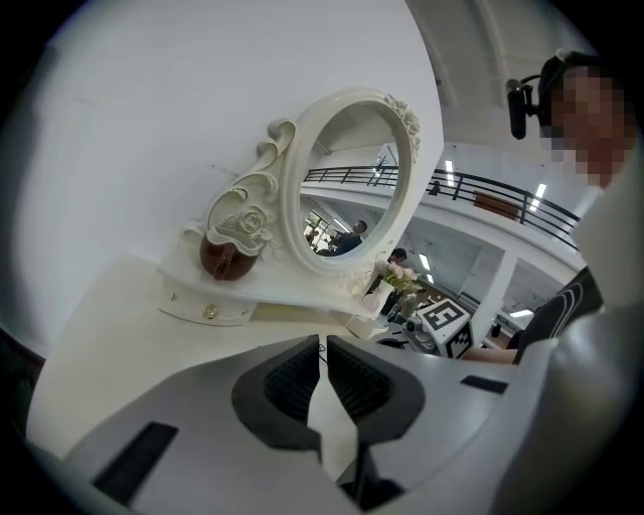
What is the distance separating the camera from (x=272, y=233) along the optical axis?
1.163 ft

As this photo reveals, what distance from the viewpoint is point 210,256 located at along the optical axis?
20.1 cm

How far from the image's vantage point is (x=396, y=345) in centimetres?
21.7

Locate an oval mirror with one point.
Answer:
(346,185)

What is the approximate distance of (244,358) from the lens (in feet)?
0.215

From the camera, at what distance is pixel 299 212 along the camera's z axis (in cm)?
35.8

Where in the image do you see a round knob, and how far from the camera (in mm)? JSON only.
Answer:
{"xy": [211, 312], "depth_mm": 205}

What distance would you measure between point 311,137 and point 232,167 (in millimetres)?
185

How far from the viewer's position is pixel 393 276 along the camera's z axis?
2.247 feet

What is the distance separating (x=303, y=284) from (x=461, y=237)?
3052 millimetres

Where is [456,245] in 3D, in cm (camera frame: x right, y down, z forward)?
(277.7, -27.7, 250.6)

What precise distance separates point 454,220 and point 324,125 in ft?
9.433

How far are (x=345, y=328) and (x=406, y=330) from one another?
0.360m

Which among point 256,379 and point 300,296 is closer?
point 256,379

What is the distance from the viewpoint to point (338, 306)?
45.7 cm

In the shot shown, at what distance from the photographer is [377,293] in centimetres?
66.4

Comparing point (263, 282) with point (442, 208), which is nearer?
point (263, 282)

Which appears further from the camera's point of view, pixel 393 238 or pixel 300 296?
pixel 393 238

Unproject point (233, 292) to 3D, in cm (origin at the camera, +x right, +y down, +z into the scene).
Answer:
(-13.8, 5.2, 21.9)
